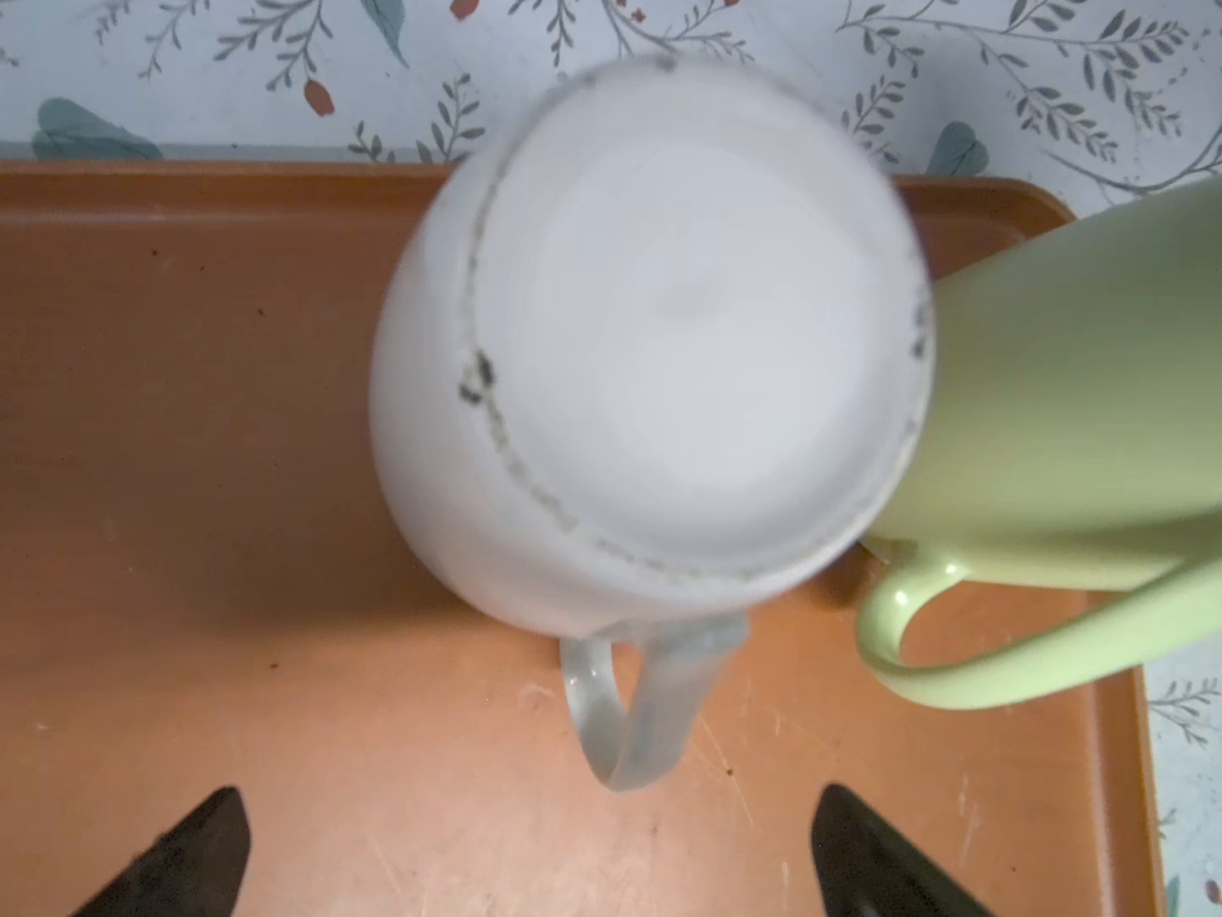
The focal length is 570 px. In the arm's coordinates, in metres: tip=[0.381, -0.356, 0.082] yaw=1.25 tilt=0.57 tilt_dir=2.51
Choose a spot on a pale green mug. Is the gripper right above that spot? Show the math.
Pale green mug: pixel (1130, 457)
Going straight down, the gripper lands at: (486, 711)
Gap right in the image ≈ 0.105 m
Gap up in the image ≈ 0.056 m
Image right, in the arm's axes = (cos(yaw), sin(yaw)) = (cos(1.25), sin(1.25)) = (0.315, 0.949)
Image up, in the arm's axes = (-sin(yaw), cos(yaw)) = (-0.949, 0.315)
Move = gap right * image right + gap up * image up = 0.105 * (0.315, 0.949) + 0.056 * (-0.949, 0.315) = (-0.020, 0.117) m
Target = tip + move = (0.381, -0.356) + (-0.020, 0.117) = (0.361, -0.239) m
Distance to move = sqrt((-0.020)^2 + 0.117^2) = 0.119 m
Lined up (within 0.02 m)? 0.119 >= 0.02, so no
